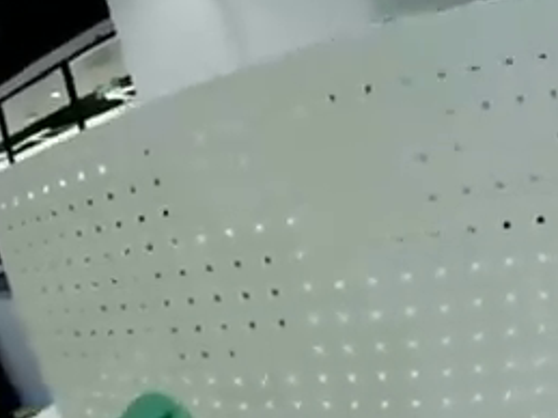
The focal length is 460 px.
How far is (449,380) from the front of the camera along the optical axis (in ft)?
1.030

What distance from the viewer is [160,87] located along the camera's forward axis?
269.5cm

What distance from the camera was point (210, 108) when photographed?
0.334 m

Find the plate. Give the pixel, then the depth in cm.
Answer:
(408, 268), 31.1 cm

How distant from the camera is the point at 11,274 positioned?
449mm

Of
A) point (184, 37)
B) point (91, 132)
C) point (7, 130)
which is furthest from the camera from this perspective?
point (7, 130)

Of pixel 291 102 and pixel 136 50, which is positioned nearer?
pixel 291 102

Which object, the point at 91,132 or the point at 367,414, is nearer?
the point at 367,414

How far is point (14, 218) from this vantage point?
0.427m

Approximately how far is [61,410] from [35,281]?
17.8 centimetres

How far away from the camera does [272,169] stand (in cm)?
32.8

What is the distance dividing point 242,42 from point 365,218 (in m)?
2.675

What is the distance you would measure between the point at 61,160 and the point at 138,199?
9.3 cm

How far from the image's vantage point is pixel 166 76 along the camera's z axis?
267.6 cm

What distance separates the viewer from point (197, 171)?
13.70 inches

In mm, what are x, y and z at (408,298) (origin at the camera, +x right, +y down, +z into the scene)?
(95, 60, 314)

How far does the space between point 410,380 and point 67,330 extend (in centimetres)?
34.7

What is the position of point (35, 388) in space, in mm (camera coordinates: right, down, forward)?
(-1253, 960, 2022)
